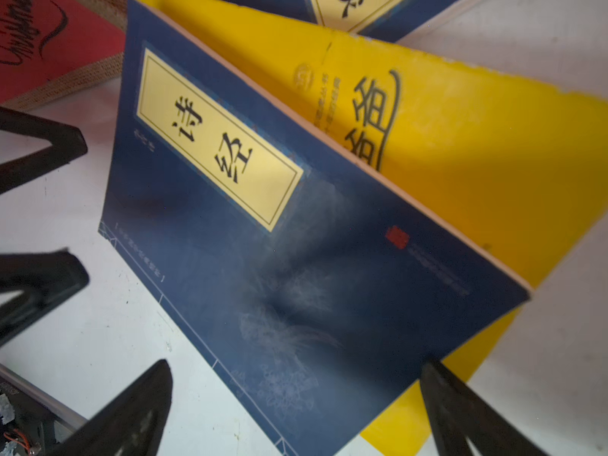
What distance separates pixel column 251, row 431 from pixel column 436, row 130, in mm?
Somewhere around 191 millimetres.
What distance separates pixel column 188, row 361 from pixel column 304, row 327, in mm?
Somewhere around 121 millimetres.
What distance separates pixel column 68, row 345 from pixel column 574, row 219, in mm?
Somewhere around 386 millimetres.
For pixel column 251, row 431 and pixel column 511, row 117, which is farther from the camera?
Pixel column 251, row 431 is further away.
